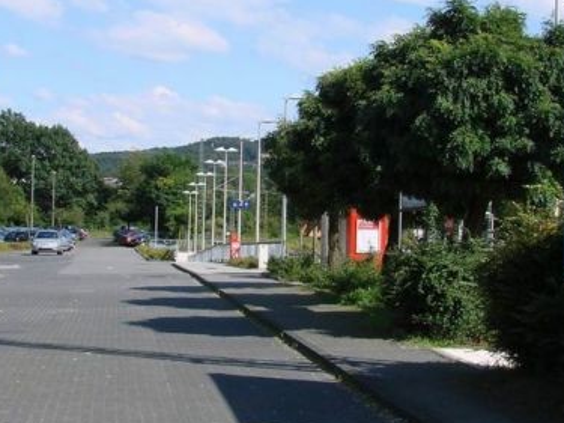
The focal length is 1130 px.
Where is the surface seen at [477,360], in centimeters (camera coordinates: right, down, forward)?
(253, 192, 1475)

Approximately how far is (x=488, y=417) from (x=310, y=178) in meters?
18.5

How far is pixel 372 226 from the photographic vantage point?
150ft

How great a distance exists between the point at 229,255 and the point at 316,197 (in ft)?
116

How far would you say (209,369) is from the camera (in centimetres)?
1470

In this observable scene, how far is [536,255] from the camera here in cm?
1208

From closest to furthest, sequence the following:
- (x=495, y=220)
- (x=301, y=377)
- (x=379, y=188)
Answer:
(x=301, y=377), (x=495, y=220), (x=379, y=188)

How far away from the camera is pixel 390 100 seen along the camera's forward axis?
18284mm

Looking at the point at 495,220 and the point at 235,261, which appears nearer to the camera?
the point at 495,220

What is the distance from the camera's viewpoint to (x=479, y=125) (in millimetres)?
17379

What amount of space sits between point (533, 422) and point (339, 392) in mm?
3299

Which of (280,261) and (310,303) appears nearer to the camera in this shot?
(310,303)

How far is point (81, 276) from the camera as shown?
4247 cm

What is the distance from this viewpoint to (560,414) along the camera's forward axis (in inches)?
396

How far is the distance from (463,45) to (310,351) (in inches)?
213

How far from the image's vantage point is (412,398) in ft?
37.4

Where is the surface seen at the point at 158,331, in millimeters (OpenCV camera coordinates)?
(-2185, 2130, 20020)

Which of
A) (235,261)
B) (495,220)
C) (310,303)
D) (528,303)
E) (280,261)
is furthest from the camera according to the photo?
(235,261)

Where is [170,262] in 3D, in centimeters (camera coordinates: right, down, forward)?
(-618, 284, 6272)

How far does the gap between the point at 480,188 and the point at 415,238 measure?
196 cm

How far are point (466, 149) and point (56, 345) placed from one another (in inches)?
274

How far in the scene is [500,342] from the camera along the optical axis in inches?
485

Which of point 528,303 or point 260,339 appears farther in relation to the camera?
point 260,339
